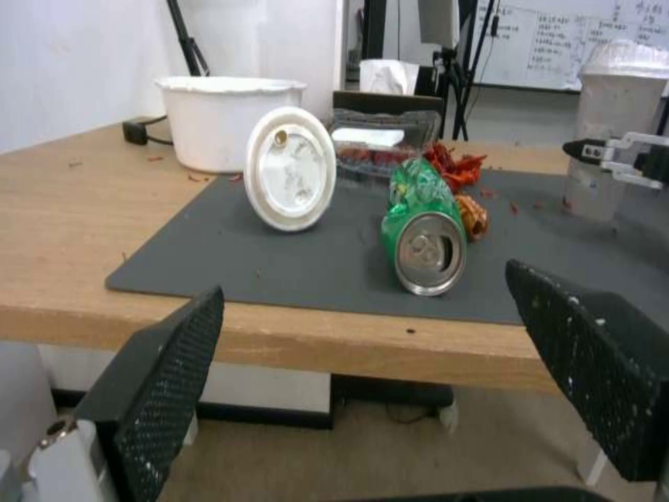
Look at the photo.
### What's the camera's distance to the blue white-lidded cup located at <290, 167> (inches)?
Around 12.8 in.

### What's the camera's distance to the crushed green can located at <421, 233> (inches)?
Around 10.0 in.

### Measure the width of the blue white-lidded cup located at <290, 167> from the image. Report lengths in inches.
Around 3.5 in, I'd say.

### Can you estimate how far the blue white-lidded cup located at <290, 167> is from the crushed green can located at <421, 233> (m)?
It comes to 0.138 m.

